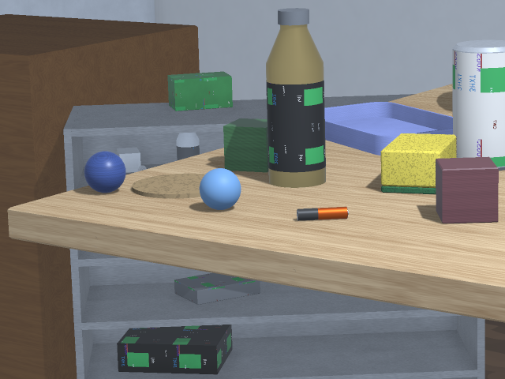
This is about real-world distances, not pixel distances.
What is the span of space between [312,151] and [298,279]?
0.256 m

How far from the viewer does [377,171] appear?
1.656 m

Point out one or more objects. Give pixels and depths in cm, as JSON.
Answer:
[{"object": "coaster", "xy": [170, 185], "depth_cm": 160.0}, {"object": "can", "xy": [480, 99], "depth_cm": 162.4}]

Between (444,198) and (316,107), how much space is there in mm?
206

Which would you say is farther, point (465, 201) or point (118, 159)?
point (118, 159)

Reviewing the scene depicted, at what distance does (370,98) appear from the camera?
355.7 centimetres

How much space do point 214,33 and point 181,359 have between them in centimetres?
179.9

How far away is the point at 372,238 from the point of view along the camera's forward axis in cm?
139.2

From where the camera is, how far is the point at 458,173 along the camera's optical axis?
56.11 inches

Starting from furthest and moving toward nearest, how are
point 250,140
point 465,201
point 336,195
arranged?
point 250,140
point 336,195
point 465,201

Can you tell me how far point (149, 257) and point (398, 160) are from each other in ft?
0.853

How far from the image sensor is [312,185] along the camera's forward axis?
5.241 ft

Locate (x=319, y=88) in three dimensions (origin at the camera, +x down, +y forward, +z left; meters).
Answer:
(-0.096, 1.585, -0.063)

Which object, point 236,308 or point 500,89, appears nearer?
point 500,89

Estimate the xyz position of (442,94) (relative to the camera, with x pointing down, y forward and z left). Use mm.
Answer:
(-120, 2104, -239)

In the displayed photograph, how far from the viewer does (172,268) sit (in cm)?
365.5

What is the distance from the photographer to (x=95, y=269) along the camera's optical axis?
3.650 meters

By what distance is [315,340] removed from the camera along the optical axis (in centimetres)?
366.0
